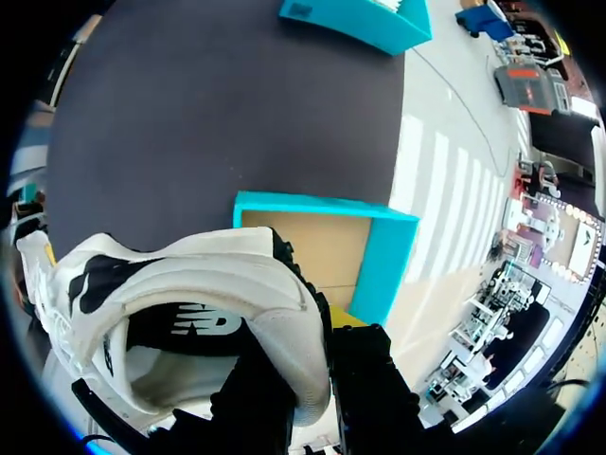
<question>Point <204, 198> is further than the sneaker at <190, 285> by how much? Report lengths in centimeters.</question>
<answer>25.0 cm.</answer>
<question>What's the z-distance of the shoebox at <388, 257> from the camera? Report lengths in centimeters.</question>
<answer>39.3 cm.</answer>
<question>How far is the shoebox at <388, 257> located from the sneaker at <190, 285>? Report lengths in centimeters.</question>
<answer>38.2 cm.</answer>
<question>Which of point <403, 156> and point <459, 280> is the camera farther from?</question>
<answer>Point <459, 280>.</answer>
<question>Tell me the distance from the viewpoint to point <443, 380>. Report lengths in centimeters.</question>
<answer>386.5 cm.</answer>
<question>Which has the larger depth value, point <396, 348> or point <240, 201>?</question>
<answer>Point <396, 348>.</answer>
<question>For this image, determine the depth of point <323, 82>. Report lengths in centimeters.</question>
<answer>31.6 cm.</answer>
